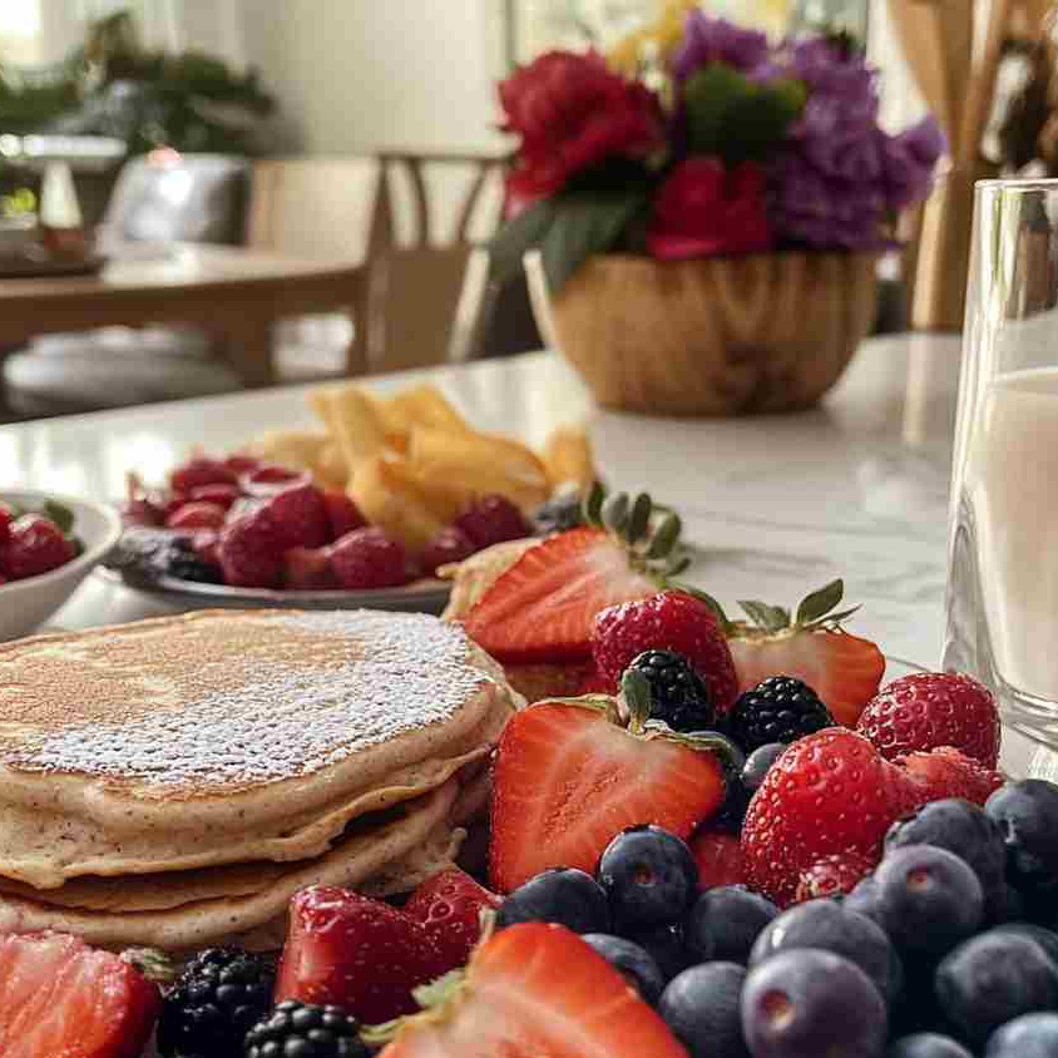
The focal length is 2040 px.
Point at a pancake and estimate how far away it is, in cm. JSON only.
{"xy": [189, 733], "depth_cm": 33.9}
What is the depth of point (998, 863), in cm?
28.3
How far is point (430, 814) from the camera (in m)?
0.338
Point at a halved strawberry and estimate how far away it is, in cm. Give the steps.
Pixel: (588, 787)
Edge pixels: (489, 812), (715, 756)
Apparent size = √((715 - 489)² + (812 - 756)²) = 233 px
True size ≈ 3.7 cm
Depth = focal length × true size / apparent size = 2040 × 3.7 / 233 = 32.4 cm
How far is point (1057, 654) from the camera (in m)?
0.381
